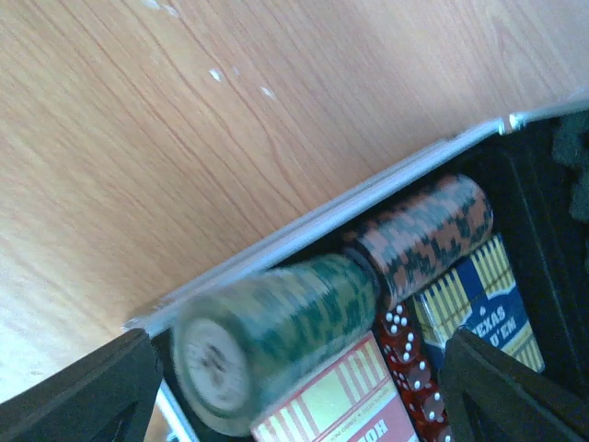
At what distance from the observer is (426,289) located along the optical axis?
177mm

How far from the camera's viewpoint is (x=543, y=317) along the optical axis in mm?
206

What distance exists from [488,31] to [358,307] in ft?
0.69

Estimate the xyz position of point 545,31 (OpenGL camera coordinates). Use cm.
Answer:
(18.2, 13.7, -26.0)

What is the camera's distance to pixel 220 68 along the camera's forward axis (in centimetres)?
15.9

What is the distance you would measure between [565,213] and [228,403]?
0.20 m

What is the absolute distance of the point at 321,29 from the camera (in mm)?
181

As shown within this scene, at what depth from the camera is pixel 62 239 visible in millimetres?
133

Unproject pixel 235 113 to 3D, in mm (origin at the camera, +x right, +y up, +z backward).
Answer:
(-27, 48, -162)

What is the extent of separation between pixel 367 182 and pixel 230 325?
0.12m

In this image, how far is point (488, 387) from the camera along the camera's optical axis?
7.2 cm

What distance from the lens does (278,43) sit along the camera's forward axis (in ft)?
0.56

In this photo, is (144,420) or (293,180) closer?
(144,420)

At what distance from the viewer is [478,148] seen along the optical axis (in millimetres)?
191

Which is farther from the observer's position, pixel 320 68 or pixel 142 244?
pixel 320 68

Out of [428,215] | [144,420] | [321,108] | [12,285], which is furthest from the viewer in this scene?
[321,108]

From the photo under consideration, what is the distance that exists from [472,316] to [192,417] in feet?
0.48

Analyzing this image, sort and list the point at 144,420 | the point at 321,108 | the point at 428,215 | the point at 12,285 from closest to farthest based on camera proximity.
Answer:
the point at 144,420 < the point at 12,285 < the point at 428,215 < the point at 321,108

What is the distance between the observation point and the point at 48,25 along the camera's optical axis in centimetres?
13.2

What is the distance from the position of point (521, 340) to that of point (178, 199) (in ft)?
0.66

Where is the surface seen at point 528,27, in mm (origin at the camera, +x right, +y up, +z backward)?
(165, 136, -252)

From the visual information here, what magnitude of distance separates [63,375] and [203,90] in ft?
0.41

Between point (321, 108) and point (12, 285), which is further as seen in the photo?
point (321, 108)
